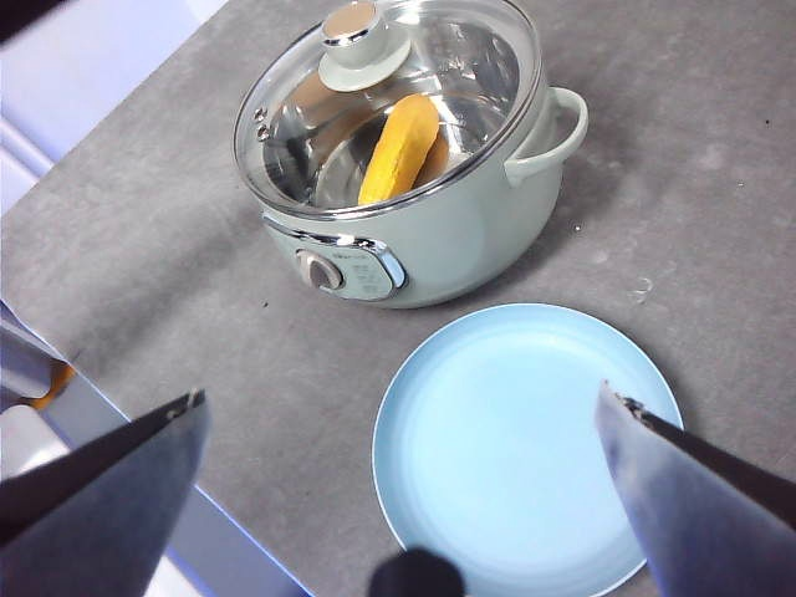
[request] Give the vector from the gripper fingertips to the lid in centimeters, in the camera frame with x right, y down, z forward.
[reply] -8.9, -16.5, 35.2
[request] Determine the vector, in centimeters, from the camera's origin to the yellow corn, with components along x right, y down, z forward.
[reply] -0.1, -13.1, 46.2
